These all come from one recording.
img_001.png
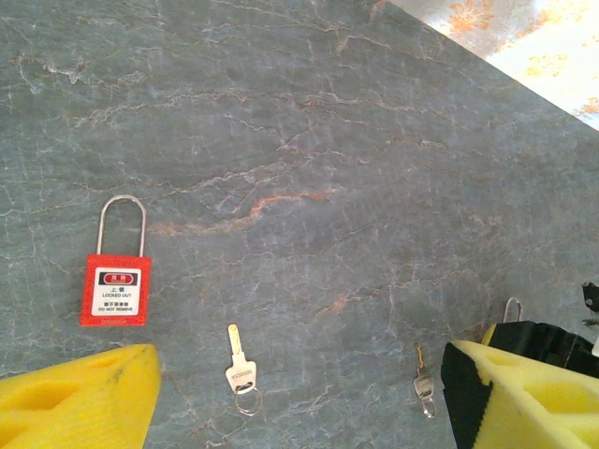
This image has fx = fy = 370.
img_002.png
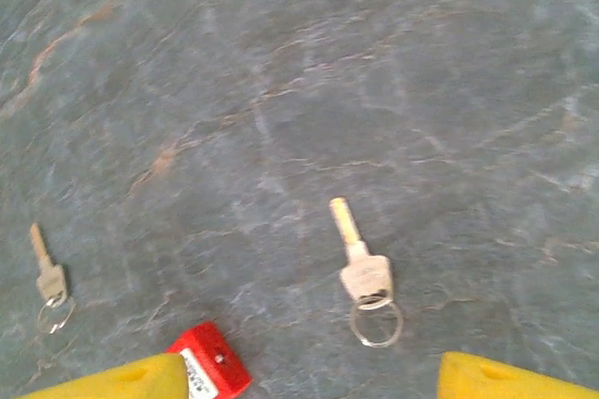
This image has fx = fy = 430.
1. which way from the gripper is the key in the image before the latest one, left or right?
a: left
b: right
b
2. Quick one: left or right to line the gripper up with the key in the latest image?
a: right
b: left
b
